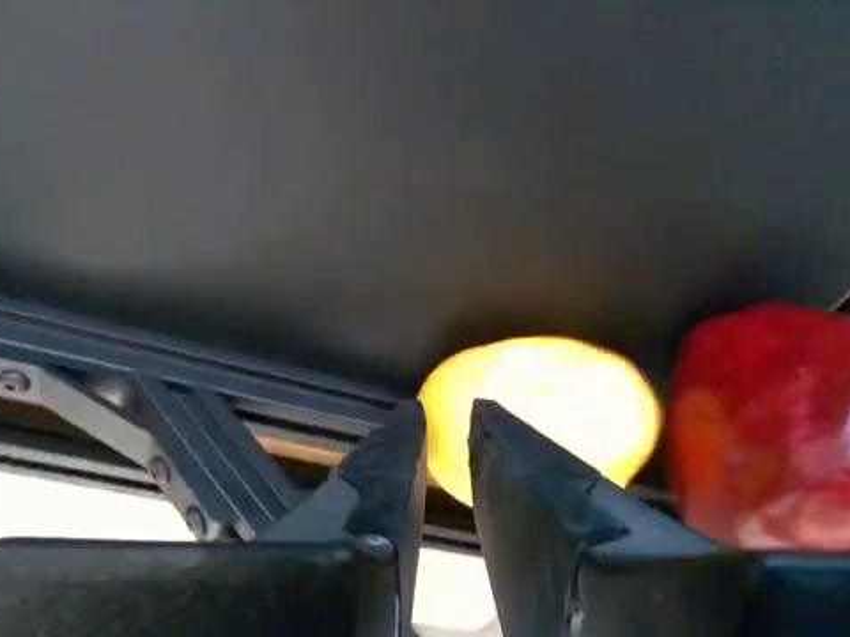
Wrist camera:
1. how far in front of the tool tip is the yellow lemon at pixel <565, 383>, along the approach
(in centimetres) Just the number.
5.7
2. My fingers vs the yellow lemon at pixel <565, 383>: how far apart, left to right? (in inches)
right by 1.8
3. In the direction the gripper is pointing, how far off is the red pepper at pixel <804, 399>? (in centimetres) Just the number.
3.5
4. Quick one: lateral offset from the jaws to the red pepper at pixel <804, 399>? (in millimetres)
right by 101
